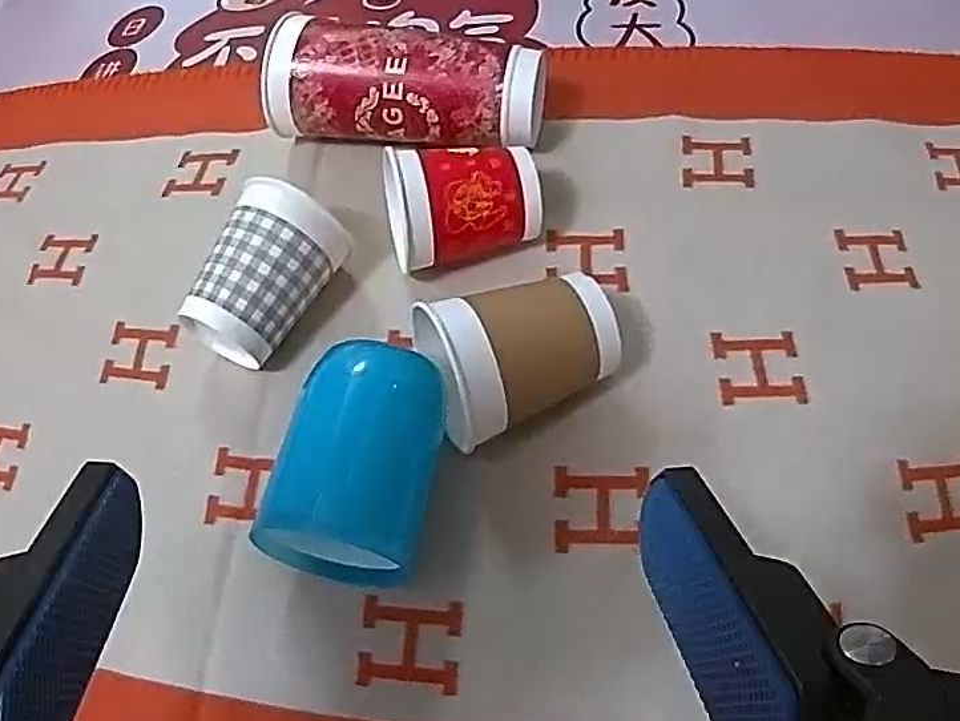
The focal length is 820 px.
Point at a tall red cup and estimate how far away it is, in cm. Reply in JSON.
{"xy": [404, 97], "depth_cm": 48.5}
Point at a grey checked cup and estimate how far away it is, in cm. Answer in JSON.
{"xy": [265, 270], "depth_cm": 41.7}
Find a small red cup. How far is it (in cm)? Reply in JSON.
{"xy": [464, 208], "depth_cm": 42.5}
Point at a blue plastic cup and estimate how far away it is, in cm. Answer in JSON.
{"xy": [351, 460], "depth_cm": 33.9}
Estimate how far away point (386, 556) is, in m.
0.325
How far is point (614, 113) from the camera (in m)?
0.519
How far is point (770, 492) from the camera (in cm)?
34.5
